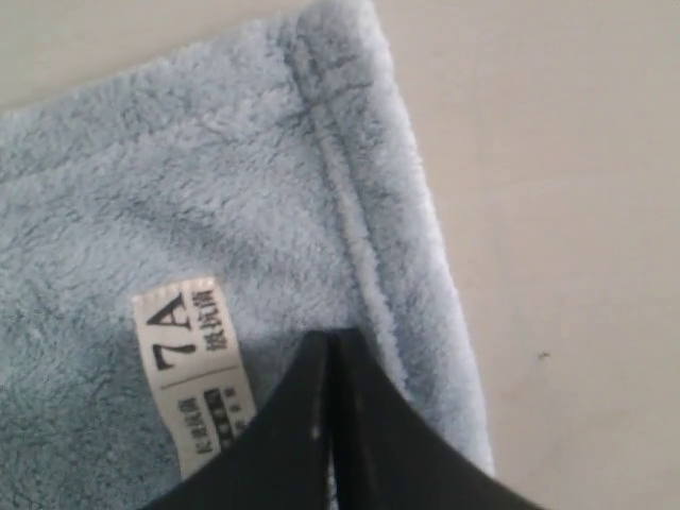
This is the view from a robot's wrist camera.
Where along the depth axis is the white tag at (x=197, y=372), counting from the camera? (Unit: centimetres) 11.3 centimeters
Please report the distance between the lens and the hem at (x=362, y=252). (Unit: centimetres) 11.1 centimeters
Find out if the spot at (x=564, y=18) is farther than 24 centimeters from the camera no
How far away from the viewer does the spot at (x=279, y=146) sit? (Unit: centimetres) 11.1 centimeters
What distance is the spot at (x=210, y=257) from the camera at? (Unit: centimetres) 11.2 centimeters
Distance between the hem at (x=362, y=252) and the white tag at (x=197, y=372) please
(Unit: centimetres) 4.4 centimeters
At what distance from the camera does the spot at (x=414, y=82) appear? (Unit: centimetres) 10.9 centimeters
